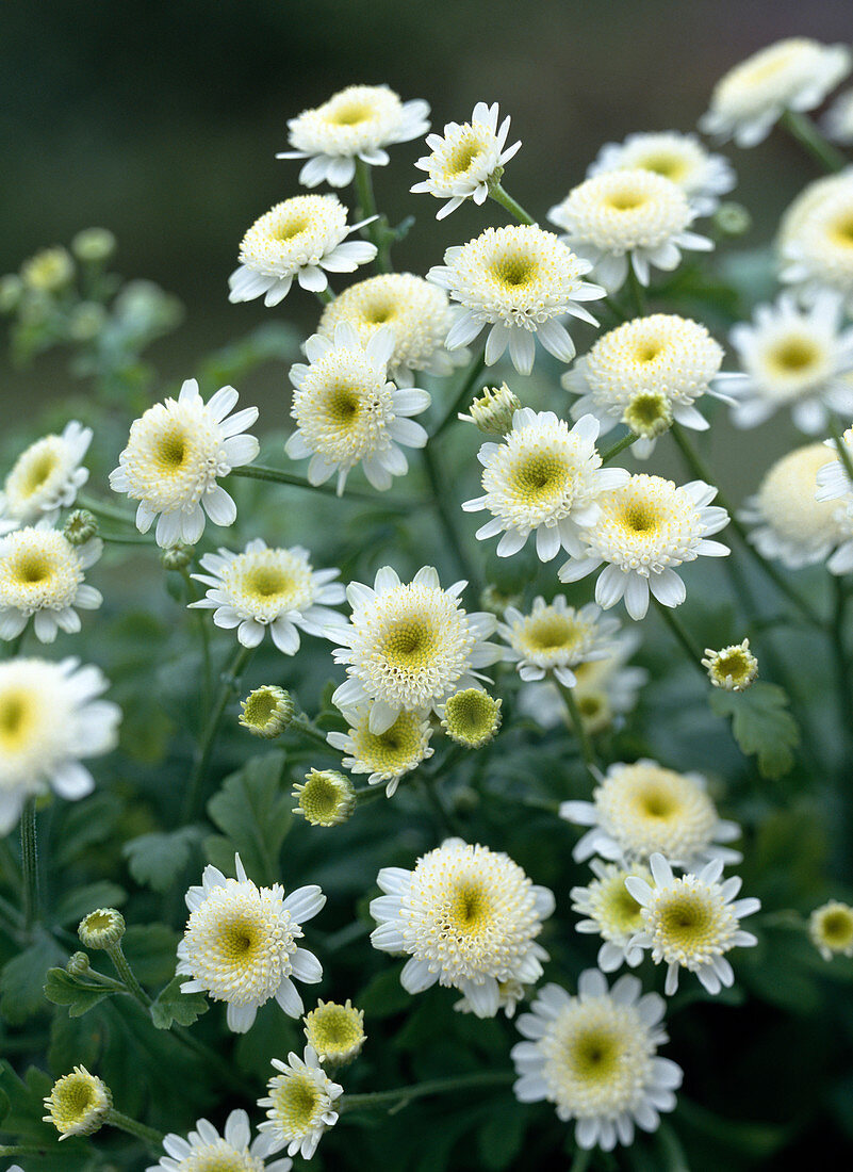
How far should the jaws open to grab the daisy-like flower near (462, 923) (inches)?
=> The daisy-like flower near (462, 923) is roughly 0.9 inches across.
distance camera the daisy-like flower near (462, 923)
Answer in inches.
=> In this image, the depth of the daisy-like flower near (462, 923) is roughly 7.9 inches.
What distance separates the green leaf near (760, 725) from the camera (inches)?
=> The z-distance from the camera to the green leaf near (760, 725) is 8.5 inches.
